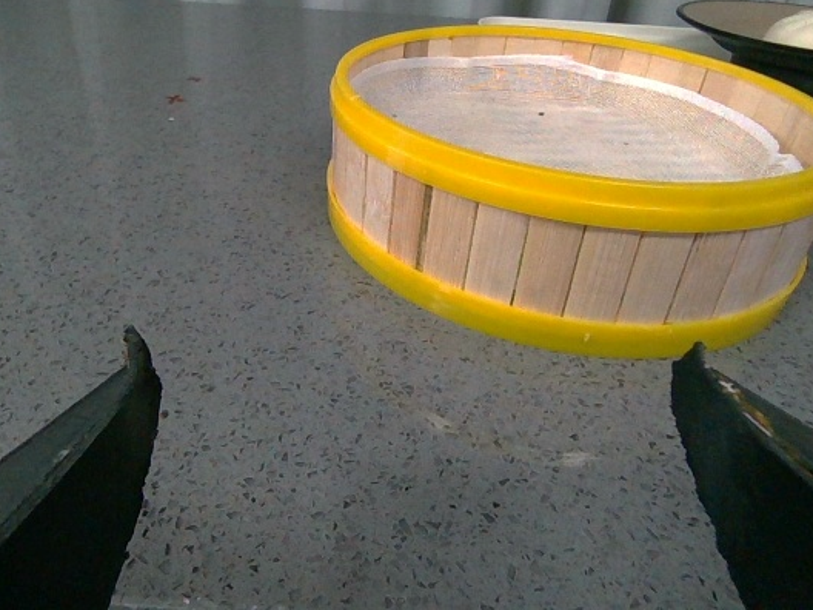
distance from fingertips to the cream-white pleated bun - 17.4 inches
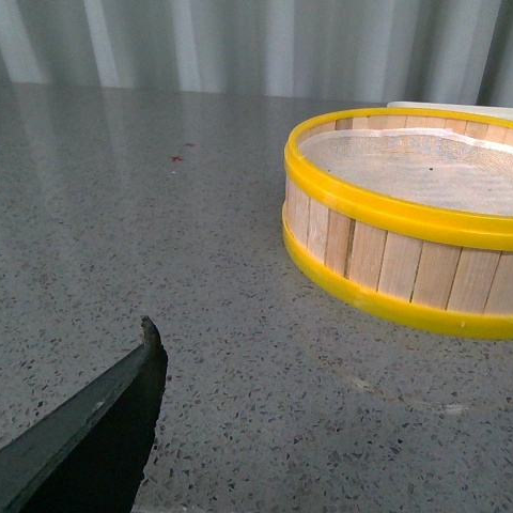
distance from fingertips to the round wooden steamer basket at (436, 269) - 4.6 inches
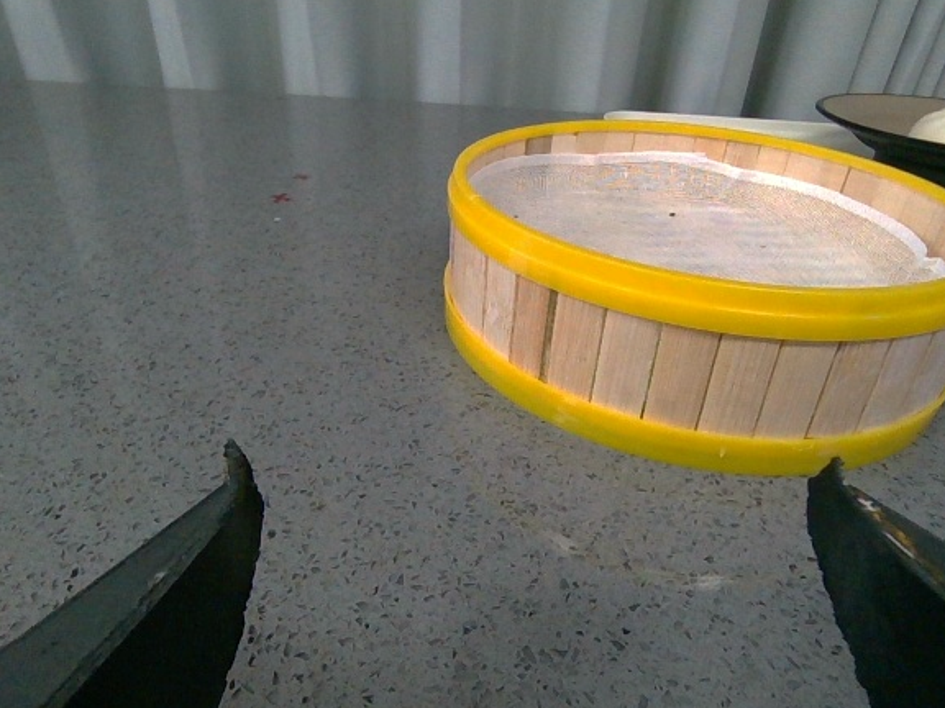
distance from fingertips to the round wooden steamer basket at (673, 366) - 4.6 inches
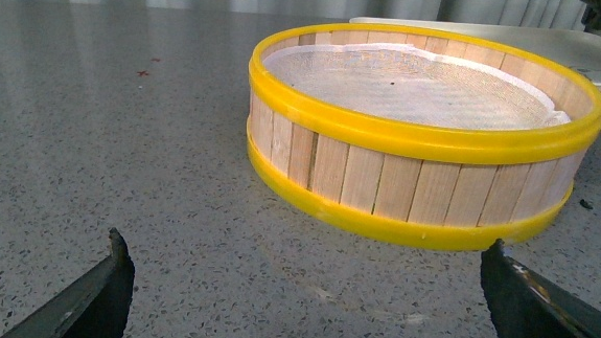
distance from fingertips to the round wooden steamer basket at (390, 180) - 4.6 inches
